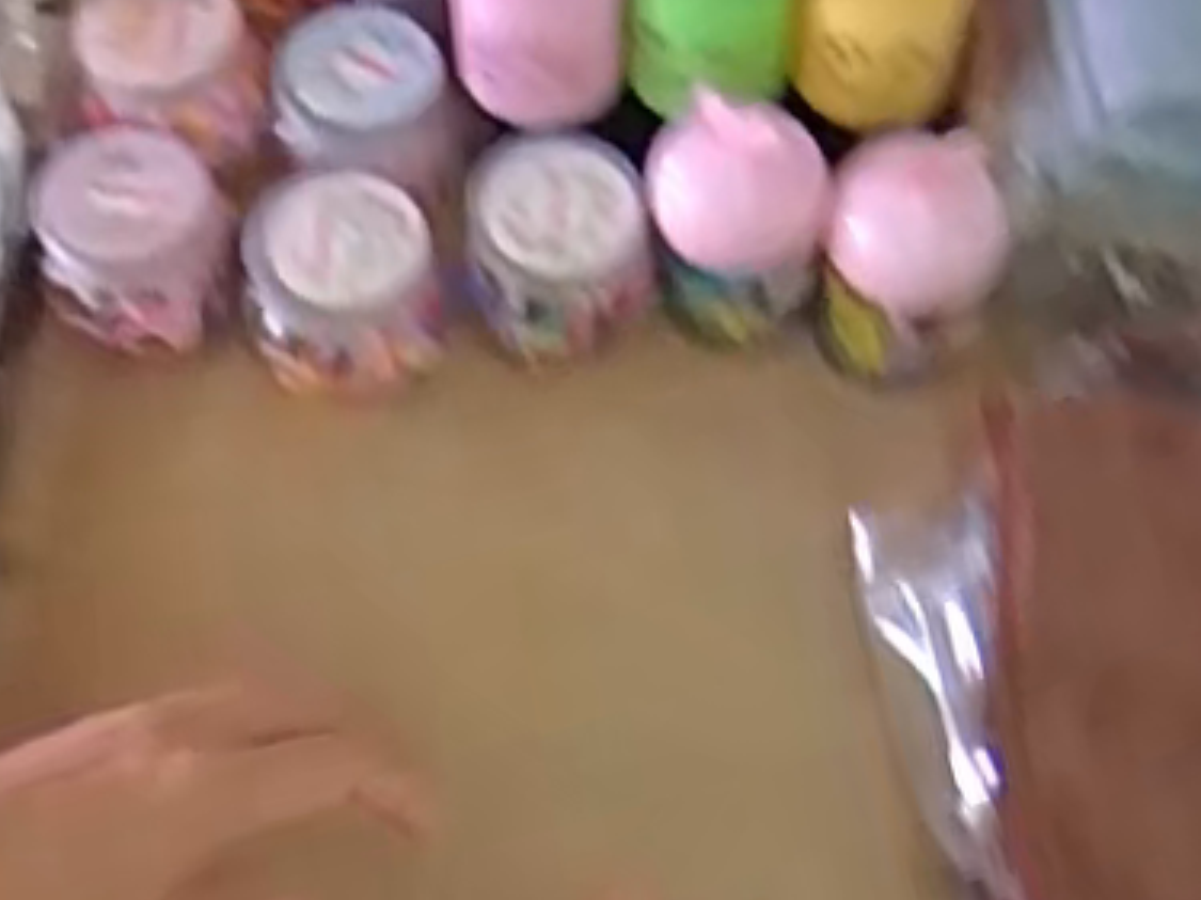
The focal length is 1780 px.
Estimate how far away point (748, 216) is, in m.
0.533
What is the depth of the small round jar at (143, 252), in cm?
56.5
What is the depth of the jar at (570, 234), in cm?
56.6
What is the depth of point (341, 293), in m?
0.533
